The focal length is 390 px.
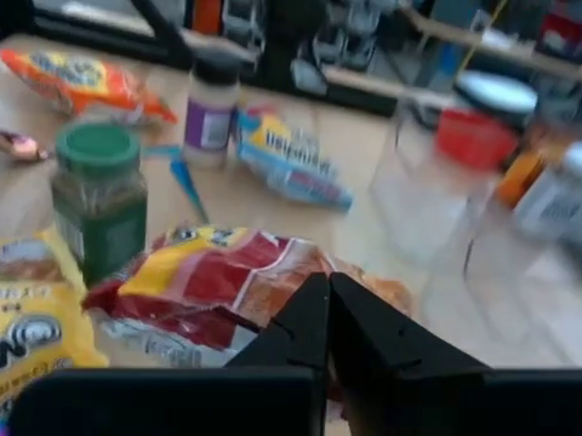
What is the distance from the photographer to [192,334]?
0.347 ft

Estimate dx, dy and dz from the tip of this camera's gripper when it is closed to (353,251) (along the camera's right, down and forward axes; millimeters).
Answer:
(49, 12, 259)

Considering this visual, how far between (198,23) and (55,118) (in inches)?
89.00

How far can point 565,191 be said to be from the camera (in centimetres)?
41.8

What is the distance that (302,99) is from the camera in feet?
2.000

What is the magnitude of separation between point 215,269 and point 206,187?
28.1 centimetres

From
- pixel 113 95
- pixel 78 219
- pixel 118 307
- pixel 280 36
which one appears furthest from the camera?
pixel 280 36

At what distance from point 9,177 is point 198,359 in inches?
12.21

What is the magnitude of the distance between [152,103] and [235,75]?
0.114 metres

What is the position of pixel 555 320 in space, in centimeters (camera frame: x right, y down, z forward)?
(25.0, 9.7, 36.8)

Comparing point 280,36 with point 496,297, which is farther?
point 280,36

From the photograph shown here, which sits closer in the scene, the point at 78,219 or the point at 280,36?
the point at 78,219

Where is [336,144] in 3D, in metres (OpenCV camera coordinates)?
(0.060, -0.098, 0.524)

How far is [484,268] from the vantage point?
0.401 metres

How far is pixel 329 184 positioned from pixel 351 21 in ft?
6.332

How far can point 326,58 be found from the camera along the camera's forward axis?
2168 mm

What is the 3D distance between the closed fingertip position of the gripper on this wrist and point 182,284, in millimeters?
40

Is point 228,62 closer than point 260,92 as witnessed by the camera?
Yes

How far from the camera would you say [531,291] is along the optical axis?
392 mm

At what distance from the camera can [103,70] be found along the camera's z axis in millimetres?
394

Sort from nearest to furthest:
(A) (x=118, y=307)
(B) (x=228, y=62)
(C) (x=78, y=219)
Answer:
(A) (x=118, y=307), (C) (x=78, y=219), (B) (x=228, y=62)

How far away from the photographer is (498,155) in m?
0.568

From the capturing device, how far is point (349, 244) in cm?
37.4

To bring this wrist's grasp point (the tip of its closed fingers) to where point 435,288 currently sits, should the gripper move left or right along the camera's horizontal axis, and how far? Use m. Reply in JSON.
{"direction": "right", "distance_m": 0.123}

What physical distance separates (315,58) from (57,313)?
1.750ft

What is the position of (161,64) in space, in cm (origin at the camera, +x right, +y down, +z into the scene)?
(-18.9, -22.4, 57.0)

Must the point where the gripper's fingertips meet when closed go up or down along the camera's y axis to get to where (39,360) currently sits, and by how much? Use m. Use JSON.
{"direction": "down", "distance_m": 0.047}
